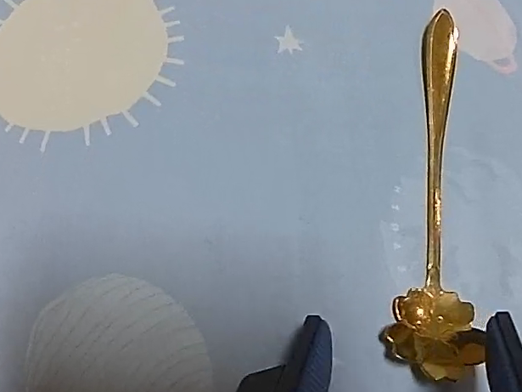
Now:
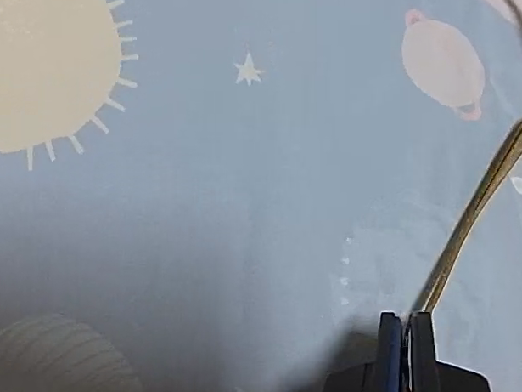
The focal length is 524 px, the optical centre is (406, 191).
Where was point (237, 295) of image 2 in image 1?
[292, 245]
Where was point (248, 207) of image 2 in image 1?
[298, 163]
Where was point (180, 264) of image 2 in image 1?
[236, 219]
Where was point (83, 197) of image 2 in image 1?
[140, 166]
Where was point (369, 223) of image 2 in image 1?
[416, 171]
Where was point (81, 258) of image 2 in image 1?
[141, 221]
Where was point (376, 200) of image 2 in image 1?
[421, 150]
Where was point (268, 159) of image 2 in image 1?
[314, 118]
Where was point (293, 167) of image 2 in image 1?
[338, 125]
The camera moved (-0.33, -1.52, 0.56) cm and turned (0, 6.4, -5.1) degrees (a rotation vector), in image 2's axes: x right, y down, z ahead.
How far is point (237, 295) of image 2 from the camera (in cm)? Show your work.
In image 1: (292, 245)
Lens distortion: too large to triangulate
Estimated depth ≈ 12.4 cm
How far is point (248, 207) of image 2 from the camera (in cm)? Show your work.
In image 1: (298, 163)
Lens distortion: too large to triangulate
Estimated depth ≈ 13.3 cm
